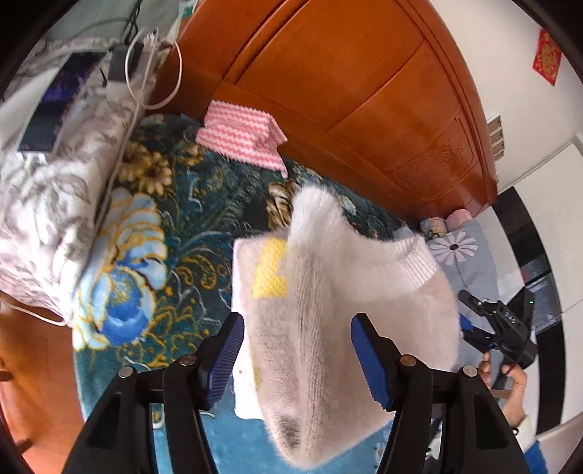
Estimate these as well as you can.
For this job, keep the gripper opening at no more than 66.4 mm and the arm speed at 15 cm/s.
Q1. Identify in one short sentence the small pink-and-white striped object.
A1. It is a small piece of striped cloth.

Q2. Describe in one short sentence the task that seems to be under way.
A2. Someone seems to be handling or folding a piece of clothing on a bed using grippers.

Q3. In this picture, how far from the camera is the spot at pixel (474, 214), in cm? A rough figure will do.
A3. 107

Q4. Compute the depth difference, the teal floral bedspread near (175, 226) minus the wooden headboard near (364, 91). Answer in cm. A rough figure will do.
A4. -11

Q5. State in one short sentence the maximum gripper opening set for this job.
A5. The gripper may open to no more than 66.4 mm.

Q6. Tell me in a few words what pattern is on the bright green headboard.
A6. The headboard is orange-brown, with carved panels.

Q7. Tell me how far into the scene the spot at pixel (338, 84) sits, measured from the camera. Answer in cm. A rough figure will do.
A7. 37

